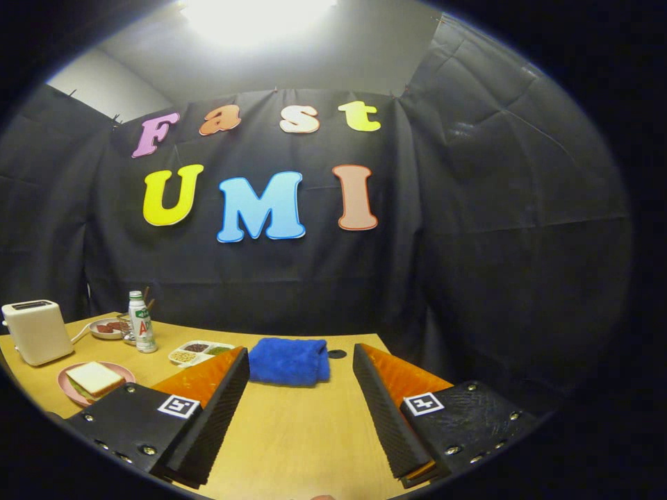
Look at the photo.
- Range to the spot at 312,272?
- 840 millimeters
- Range to the spot at 311,327?
- 825 millimeters
- Range to the upright bottle at 141,330?
- 407 millimeters
- Range to the folded blue towel at 290,361?
- 401 millimeters
- Range to the spot at 248,106?
- 885 millimeters
- Range to the spot at 408,317?
- 886 millimeters
- Pick the nearer of the spot at 162,395 and the spot at 335,123.
- The spot at 162,395
- What distance is the spot at 210,310 from the camera at?
- 770 millimeters
